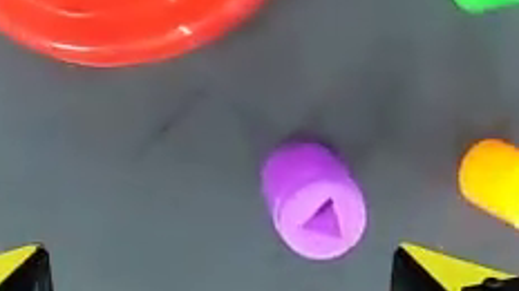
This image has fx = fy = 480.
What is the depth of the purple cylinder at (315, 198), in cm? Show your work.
Physical span ≈ 3.1 cm
Edge pixels: (272, 213), (357, 185)
Span in the image = √((357 − 272)² + (213 − 185)²) = 89 px
Depth = focal length × physical span ÷ span in the image = 480 × 3.1 ÷ 89 = 16.7 cm
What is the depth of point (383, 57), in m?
0.208
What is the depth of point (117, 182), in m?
0.209
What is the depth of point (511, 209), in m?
0.166
